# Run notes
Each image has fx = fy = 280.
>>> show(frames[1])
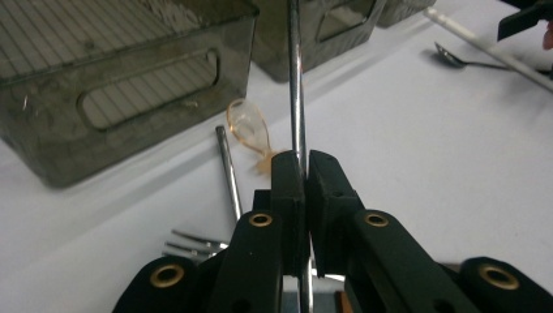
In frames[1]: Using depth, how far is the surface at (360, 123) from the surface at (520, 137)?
164 millimetres
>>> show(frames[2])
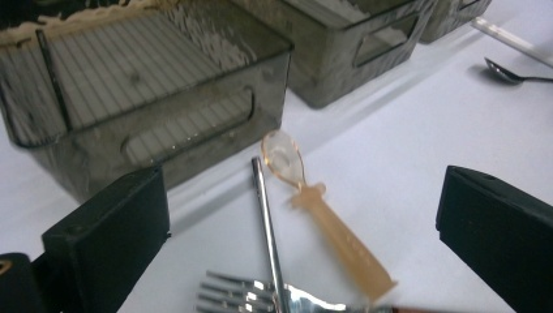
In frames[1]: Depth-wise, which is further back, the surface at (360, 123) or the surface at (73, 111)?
the surface at (360, 123)
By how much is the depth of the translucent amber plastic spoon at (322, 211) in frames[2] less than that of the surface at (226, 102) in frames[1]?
39 millimetres
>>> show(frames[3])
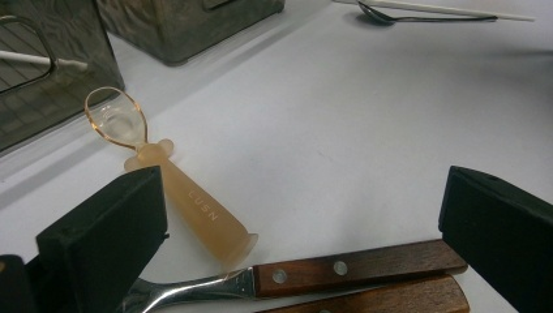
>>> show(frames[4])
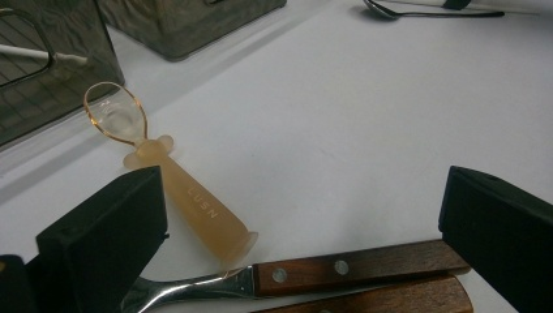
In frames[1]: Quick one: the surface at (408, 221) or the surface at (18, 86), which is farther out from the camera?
the surface at (408, 221)
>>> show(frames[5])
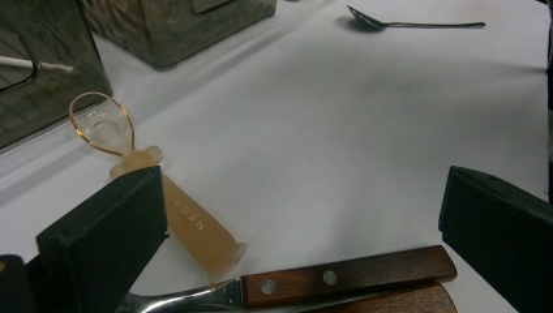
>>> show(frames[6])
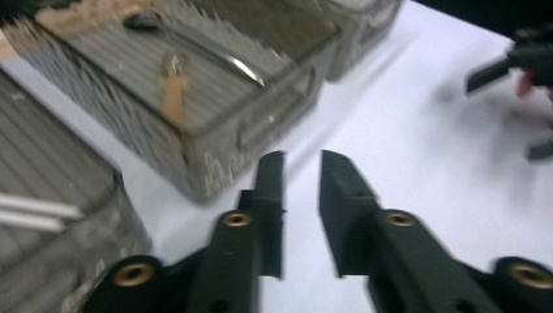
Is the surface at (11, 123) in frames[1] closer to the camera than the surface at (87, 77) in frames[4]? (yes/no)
yes
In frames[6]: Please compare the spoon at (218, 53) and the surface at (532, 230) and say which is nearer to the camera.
the surface at (532, 230)
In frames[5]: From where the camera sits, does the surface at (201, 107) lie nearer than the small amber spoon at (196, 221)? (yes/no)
no
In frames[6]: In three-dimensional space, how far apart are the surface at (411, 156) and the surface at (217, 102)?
180 millimetres
